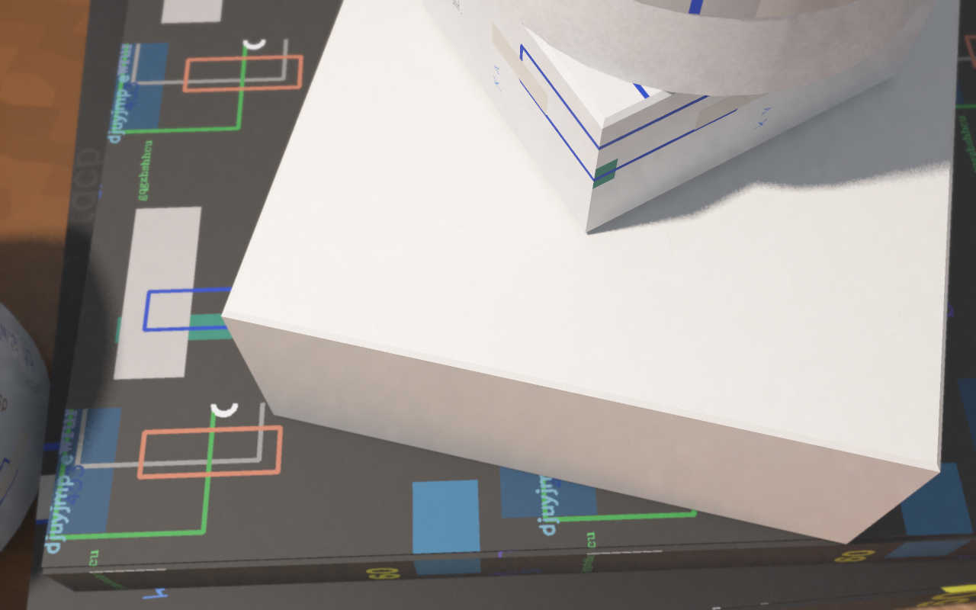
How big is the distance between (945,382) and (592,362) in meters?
0.085

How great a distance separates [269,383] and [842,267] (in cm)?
9.6

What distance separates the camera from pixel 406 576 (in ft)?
0.636

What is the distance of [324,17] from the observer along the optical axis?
0.237 metres

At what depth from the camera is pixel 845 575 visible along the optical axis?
0.197m

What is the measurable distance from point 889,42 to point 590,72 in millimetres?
54

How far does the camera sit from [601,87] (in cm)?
13.7

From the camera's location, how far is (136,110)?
0.738ft

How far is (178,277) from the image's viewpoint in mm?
207

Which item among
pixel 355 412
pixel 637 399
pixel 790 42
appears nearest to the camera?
pixel 790 42

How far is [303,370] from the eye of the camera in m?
0.168

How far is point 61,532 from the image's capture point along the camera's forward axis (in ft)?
0.603

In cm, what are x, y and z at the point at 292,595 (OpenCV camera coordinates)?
(-3.7, 5.5, 19.5)

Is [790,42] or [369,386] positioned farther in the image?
[369,386]

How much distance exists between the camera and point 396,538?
0.601ft

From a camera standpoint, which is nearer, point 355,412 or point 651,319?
point 651,319

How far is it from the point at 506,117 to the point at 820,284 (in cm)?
5.6

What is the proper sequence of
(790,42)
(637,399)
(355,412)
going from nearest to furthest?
1. (790,42)
2. (637,399)
3. (355,412)

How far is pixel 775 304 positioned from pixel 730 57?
42 millimetres

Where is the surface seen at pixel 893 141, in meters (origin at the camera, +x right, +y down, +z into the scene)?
(0.066, -0.027, 0.168)

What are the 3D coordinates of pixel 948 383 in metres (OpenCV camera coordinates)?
(0.088, 0.015, 0.196)

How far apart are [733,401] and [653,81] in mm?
47

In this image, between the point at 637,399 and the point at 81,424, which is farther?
the point at 81,424
